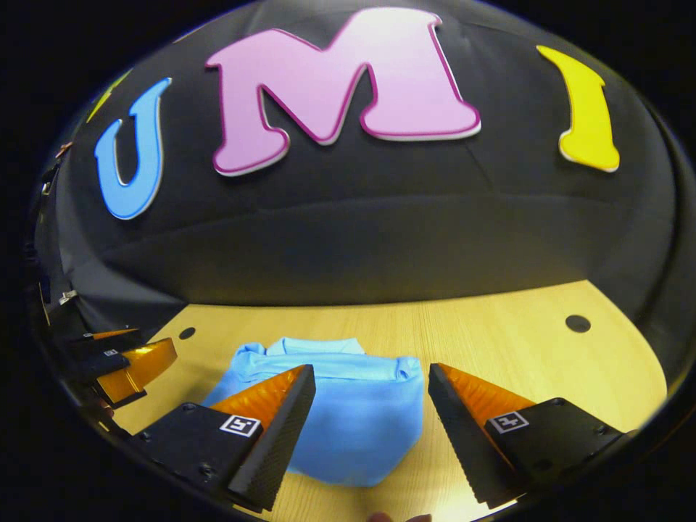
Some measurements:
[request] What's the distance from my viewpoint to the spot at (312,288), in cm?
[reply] ~45.0 centimeters.
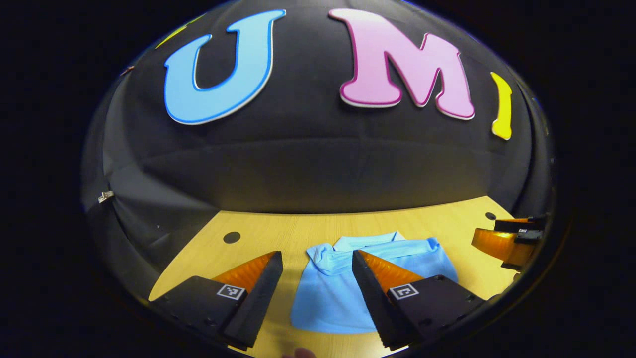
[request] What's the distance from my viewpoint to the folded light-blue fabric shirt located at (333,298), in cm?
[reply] ~21.2 centimeters.
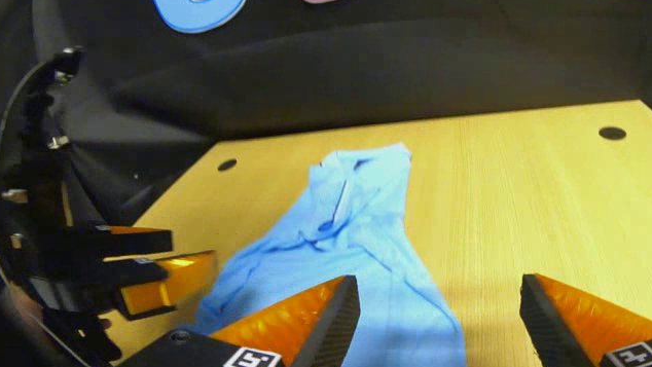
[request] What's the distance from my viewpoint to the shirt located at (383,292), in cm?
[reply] ~36.5 centimeters.
